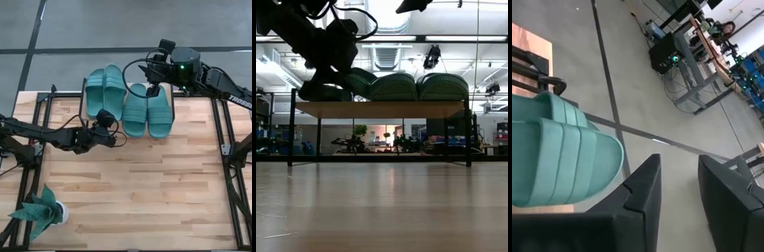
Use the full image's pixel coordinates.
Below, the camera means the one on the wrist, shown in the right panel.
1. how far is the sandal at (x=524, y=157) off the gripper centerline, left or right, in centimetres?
17.2 left
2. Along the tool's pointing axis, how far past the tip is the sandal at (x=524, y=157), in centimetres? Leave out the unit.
13.5
